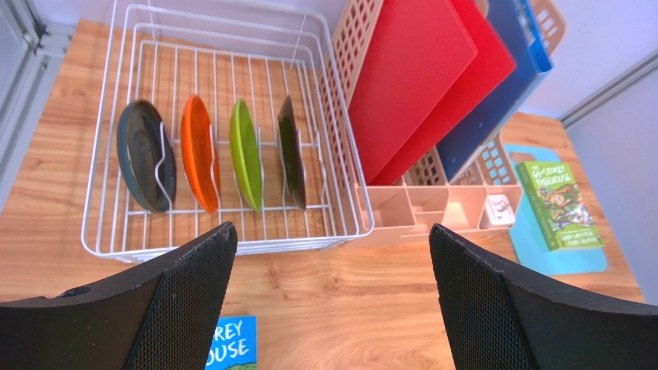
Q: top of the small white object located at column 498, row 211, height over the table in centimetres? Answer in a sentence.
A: The top of the small white object located at column 498, row 211 is 6.4 cm above the table.
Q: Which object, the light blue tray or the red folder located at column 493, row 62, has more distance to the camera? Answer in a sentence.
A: Comparing the red folder located at column 493, row 62 and the light blue tray, the more distant object is the light blue tray.
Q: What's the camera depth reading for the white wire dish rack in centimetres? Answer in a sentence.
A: The distance from the camera to the white wire dish rack comes out to 56.4 cm.
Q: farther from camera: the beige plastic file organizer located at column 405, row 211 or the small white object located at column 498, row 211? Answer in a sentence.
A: Looking at the beige plastic file organizer located at column 405, row 211 and the small white object located at column 498, row 211, the one further back is the small white object.
